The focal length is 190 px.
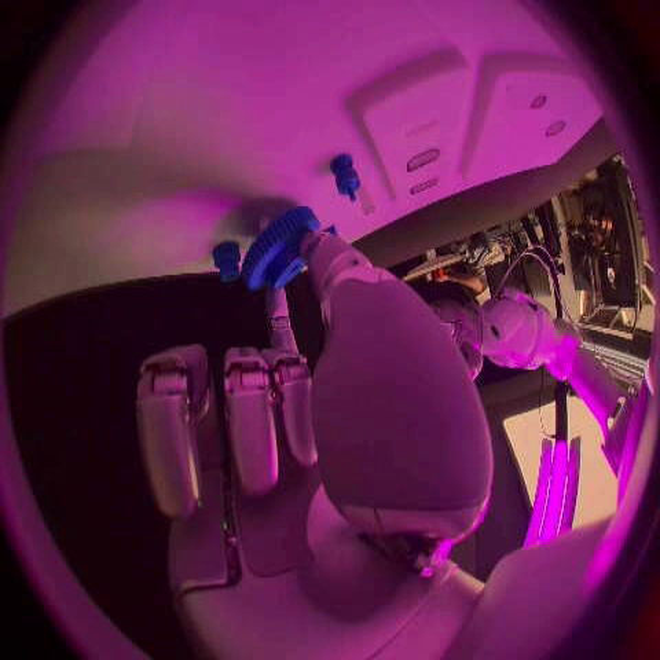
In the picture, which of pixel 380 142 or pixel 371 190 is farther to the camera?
pixel 371 190

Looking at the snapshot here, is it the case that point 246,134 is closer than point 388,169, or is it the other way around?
point 246,134

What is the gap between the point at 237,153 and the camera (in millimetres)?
62

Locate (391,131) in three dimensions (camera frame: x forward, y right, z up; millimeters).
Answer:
(67, 32, 77)

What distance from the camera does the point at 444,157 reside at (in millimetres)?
91

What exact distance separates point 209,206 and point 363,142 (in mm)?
89

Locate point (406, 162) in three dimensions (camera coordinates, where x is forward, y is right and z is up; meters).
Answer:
(0.093, 0.051, 0.084)

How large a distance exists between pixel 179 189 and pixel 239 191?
3.3 centimetres

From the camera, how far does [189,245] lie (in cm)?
10.3

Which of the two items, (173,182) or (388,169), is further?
(388,169)

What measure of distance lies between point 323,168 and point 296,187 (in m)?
0.02

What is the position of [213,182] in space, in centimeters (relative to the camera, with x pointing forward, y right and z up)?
(7.0, -5.4, 5.7)

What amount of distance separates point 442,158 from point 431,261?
153.8 cm

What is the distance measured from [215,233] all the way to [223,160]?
0.182 ft

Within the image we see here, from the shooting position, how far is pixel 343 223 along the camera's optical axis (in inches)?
6.89

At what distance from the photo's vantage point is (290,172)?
0.289ft

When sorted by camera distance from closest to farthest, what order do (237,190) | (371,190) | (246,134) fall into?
(246,134), (237,190), (371,190)

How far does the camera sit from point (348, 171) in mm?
89

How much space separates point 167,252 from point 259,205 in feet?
0.23

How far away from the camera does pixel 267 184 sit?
0.09m

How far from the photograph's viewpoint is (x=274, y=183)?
91 millimetres

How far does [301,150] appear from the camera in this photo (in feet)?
0.25

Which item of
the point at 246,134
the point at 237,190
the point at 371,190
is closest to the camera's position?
the point at 246,134
